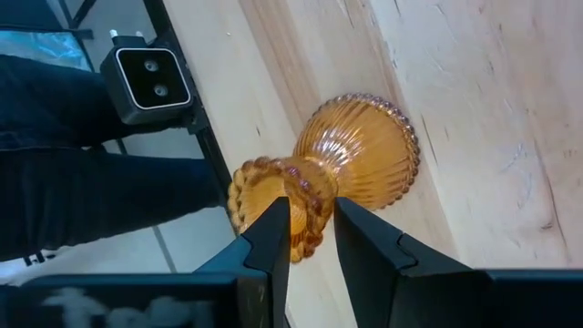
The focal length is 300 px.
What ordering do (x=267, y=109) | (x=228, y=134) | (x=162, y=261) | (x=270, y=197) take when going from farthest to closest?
(x=162, y=261)
(x=228, y=134)
(x=267, y=109)
(x=270, y=197)

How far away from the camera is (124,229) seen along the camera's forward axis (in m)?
0.582

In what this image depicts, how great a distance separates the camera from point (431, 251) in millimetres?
68

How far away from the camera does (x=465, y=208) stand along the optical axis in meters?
0.154

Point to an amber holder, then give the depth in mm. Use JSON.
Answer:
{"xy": [342, 169], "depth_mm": 135}

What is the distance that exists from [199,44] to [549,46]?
0.206m

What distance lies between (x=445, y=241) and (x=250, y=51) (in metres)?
0.169

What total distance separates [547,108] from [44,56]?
2.269 metres

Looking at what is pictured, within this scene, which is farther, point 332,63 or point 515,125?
point 332,63

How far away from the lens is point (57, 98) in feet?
1.651

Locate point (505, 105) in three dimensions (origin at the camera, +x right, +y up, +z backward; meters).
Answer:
(0.098, 0.026, -0.134)

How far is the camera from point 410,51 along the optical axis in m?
0.149

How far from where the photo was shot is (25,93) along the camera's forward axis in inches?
18.44

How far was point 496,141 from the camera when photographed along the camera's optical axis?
13.9 centimetres

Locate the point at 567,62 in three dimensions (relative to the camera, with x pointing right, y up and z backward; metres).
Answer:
(0.113, 0.041, -0.120)

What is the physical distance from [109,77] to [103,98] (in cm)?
44.3

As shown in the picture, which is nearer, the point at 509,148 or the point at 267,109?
the point at 509,148

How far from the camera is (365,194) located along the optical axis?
0.143 metres
